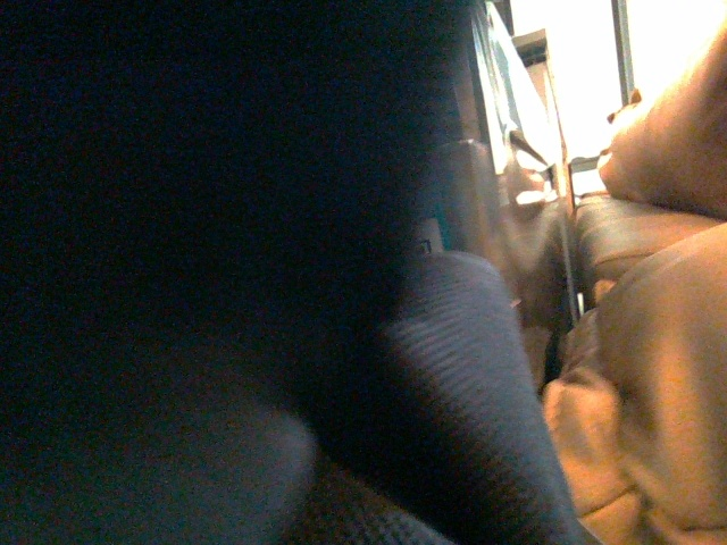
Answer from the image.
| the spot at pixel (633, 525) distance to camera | 13.4cm |
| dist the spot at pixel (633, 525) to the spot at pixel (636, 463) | 1.8cm |
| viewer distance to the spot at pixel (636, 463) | 14.1cm |
